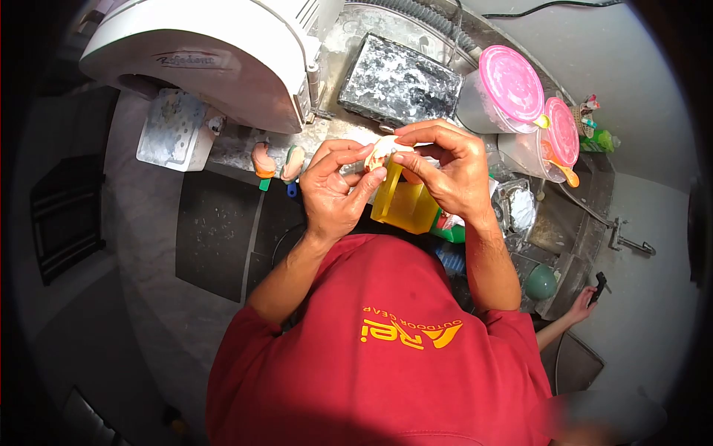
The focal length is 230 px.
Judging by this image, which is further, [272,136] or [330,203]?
[272,136]

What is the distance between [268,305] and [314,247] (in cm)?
12.7

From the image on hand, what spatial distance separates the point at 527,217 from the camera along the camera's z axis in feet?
1.421

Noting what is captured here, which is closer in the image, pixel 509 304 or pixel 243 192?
pixel 509 304

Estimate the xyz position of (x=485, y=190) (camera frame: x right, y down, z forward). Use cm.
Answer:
(14.0, -4.4, 21.9)

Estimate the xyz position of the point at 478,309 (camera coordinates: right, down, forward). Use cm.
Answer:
(21.9, 14.2, 35.2)

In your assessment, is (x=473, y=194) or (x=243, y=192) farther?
(x=243, y=192)

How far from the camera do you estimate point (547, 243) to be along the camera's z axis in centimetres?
74.8

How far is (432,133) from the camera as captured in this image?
213 mm

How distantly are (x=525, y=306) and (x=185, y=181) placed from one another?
6.135 ft

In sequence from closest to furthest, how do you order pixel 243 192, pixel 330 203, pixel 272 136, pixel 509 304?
pixel 330 203, pixel 509 304, pixel 272 136, pixel 243 192

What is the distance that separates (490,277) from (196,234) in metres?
1.572

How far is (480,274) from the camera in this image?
0.301 meters

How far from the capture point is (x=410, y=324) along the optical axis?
264 millimetres

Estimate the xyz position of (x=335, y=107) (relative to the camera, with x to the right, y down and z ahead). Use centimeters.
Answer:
(-4.3, -24.7, 41.1)

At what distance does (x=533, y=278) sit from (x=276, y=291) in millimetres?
748

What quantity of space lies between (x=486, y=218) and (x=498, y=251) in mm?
59

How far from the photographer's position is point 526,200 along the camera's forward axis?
42.1 cm

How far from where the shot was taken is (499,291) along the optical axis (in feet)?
0.965

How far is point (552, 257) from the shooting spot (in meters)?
0.595

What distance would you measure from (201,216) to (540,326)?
6.101 feet

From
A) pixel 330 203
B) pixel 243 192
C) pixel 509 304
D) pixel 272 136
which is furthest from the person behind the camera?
pixel 243 192

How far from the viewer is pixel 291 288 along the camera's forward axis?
324 millimetres
